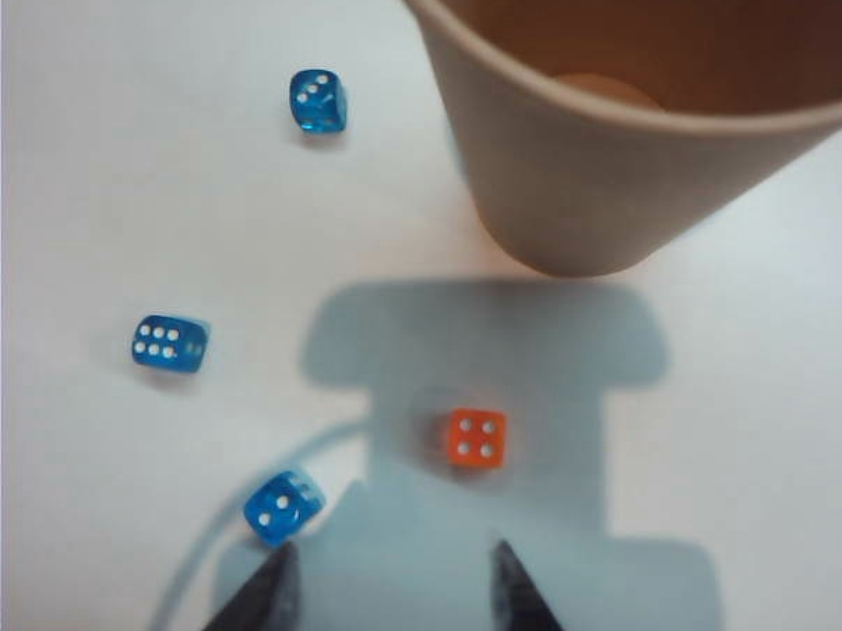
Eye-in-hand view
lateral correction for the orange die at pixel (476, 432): right
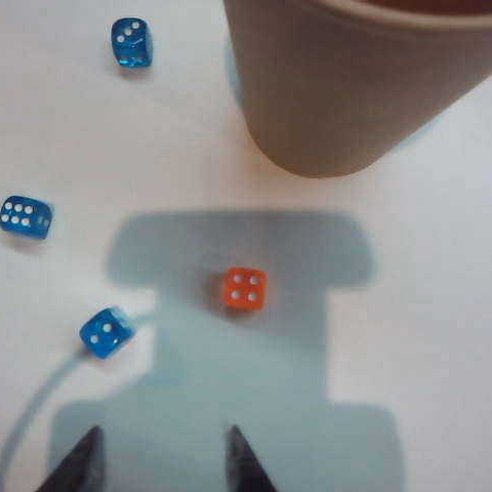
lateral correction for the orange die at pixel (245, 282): right
